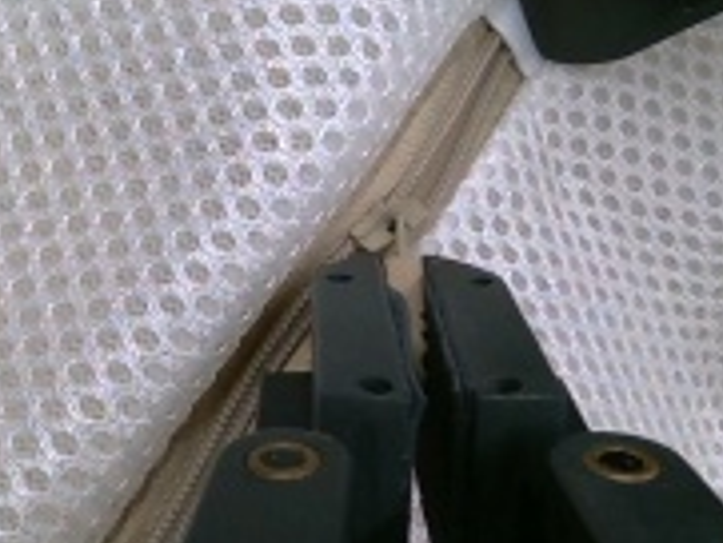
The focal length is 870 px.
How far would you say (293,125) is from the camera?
0.109 metres

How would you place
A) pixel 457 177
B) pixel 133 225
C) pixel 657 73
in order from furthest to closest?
pixel 657 73 > pixel 457 177 > pixel 133 225

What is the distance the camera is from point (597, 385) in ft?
0.437

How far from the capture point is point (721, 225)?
0.160m

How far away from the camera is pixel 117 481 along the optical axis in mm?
97

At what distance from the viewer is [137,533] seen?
10.0cm

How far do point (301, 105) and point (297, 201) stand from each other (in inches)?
0.49

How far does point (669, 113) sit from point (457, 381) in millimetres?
102

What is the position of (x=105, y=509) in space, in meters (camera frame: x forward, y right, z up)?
(0.097, -0.029, -0.027)

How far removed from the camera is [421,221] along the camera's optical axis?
12.5 cm

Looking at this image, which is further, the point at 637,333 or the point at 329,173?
the point at 637,333

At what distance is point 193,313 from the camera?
101mm

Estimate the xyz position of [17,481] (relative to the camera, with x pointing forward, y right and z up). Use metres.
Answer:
(0.092, -0.037, -0.023)

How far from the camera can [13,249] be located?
0.101 m

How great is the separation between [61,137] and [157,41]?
23 mm

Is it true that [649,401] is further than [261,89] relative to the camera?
Yes

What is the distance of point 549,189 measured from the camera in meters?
0.142

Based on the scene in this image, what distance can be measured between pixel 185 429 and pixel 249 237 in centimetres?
2.5

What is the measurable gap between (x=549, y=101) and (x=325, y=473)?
0.345 ft

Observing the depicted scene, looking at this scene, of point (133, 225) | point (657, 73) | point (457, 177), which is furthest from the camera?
point (657, 73)

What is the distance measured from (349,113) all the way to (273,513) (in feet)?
0.204

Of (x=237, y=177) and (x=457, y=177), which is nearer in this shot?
(x=237, y=177)

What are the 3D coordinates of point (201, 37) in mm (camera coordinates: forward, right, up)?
(122, -22, 32)
